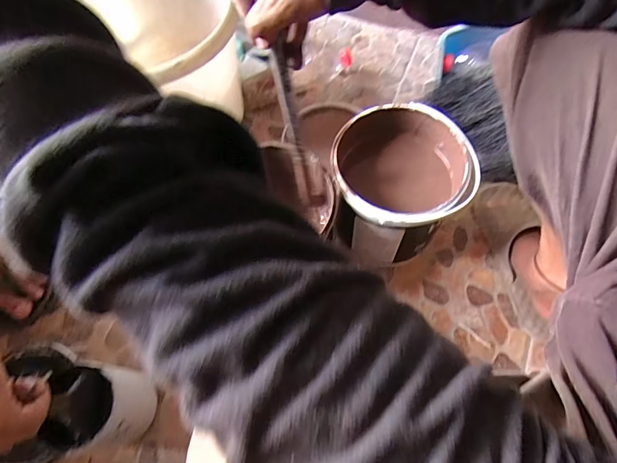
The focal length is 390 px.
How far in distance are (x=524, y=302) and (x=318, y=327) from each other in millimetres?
604

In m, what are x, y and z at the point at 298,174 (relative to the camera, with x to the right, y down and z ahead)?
(-0.013, -0.078, 0.536)

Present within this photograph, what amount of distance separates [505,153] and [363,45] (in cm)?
41.3

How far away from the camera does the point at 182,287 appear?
0.343 feet

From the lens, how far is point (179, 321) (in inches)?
4.05

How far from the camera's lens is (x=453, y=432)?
103 millimetres

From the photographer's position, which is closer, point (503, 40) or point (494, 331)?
point (503, 40)

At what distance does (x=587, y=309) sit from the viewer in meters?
0.288

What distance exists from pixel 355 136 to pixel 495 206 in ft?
0.921

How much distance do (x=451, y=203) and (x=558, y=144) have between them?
0.165m

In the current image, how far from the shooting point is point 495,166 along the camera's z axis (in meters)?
0.725

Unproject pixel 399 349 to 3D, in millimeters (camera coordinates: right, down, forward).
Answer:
(26, 34, 115)

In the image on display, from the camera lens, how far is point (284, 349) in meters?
0.104

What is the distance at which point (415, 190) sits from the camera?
589 millimetres

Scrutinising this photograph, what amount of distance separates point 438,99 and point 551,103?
1.446 ft

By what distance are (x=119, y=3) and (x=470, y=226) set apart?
738 mm

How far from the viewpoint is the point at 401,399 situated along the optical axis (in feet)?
0.346

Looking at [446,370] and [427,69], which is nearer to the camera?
[446,370]

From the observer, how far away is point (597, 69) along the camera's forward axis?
30.0cm

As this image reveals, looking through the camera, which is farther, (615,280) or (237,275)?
(615,280)

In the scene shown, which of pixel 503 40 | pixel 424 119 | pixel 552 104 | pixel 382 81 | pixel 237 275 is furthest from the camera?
pixel 382 81

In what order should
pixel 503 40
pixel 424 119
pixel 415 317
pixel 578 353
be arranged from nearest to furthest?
pixel 415 317
pixel 578 353
pixel 503 40
pixel 424 119

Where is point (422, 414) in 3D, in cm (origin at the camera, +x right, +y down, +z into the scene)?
(3.0, 4.8, 10.4)
